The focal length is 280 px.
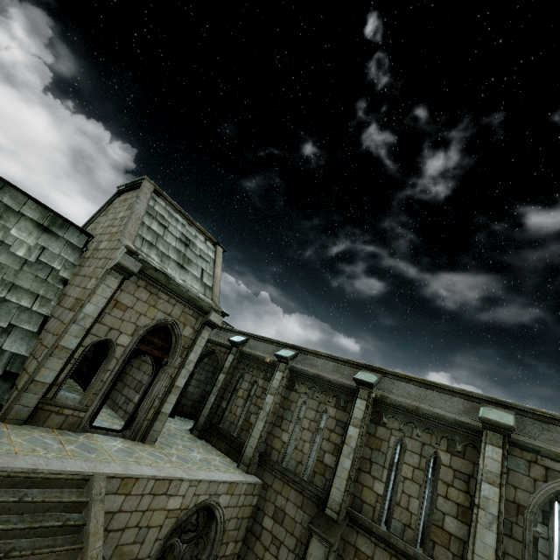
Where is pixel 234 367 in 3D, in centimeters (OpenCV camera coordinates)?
(-225, 435, 1398)

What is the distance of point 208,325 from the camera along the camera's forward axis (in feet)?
34.9

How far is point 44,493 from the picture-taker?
526 centimetres

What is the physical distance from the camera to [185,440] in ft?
37.6

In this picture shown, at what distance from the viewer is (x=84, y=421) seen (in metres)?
7.77

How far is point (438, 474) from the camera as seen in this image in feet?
26.5

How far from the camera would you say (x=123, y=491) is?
652 cm

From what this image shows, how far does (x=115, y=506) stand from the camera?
6.39m

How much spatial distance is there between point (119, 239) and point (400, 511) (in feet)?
38.7

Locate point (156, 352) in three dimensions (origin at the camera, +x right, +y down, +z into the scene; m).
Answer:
(-4.15, 2.42, 9.39)

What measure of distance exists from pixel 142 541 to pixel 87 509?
237 centimetres

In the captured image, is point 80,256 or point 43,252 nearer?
point 43,252

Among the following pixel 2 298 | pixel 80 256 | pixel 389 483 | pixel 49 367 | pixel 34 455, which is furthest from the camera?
pixel 80 256

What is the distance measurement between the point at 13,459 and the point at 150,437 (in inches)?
172

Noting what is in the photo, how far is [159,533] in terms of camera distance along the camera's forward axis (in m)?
7.30

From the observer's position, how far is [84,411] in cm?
777

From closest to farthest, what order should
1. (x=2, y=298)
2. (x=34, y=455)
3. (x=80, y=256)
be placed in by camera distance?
(x=34, y=455), (x=2, y=298), (x=80, y=256)

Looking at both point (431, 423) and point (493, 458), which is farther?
point (431, 423)

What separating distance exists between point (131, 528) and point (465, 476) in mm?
8797

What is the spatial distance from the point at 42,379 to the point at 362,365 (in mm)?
9781

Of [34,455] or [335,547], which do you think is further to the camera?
[335,547]

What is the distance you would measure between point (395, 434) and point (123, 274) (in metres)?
9.86

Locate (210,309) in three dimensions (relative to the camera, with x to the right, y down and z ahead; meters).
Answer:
(-2.63, 1.11, 10.59)
